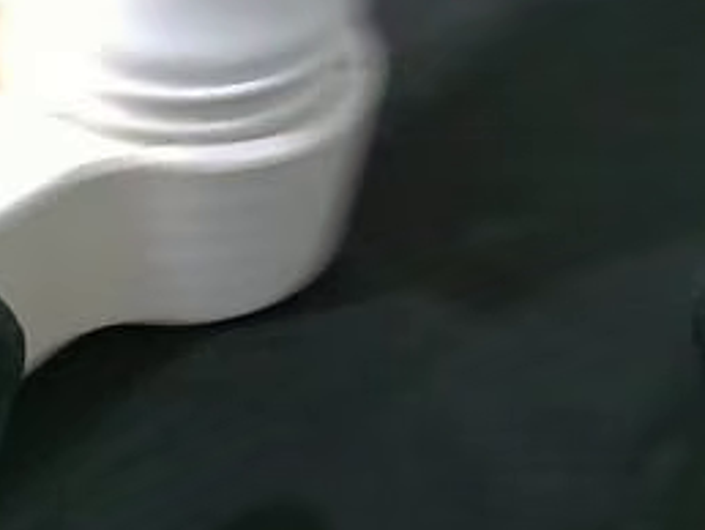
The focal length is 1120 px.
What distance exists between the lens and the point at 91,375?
176mm

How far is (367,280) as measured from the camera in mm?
199

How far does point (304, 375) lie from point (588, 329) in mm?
52

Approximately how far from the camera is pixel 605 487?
0.17 m

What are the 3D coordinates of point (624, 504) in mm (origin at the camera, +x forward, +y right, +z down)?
(174, 41, 36)

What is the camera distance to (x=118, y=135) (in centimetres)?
15.7

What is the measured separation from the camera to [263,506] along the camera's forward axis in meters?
0.17

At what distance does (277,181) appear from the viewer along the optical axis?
0.17 meters

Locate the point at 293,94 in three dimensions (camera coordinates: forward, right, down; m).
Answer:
(0.163, -0.009, -0.025)

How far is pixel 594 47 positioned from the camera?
0.26 m

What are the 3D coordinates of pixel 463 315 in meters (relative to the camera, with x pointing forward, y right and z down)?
(0.196, 0.019, 0.008)

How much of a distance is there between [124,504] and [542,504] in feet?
0.20

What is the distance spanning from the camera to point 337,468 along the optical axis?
171mm

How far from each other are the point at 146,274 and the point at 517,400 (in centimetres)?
6.3

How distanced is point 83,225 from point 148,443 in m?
0.04

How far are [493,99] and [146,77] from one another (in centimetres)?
10.8

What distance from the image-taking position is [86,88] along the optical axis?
15.5 cm
